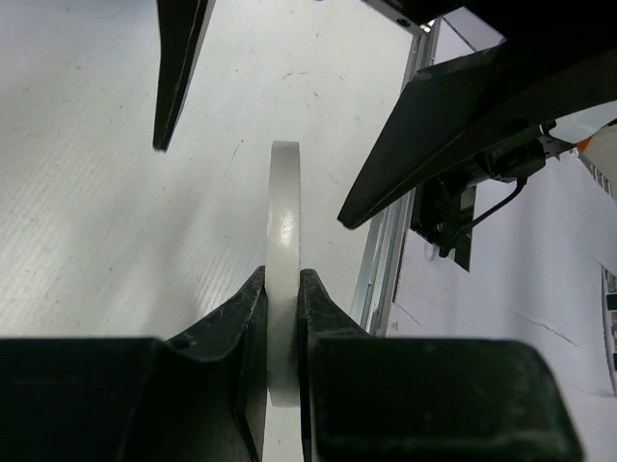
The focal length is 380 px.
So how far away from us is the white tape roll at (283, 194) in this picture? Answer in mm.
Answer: 123 millimetres
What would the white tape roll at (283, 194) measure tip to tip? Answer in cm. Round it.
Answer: 9 centimetres
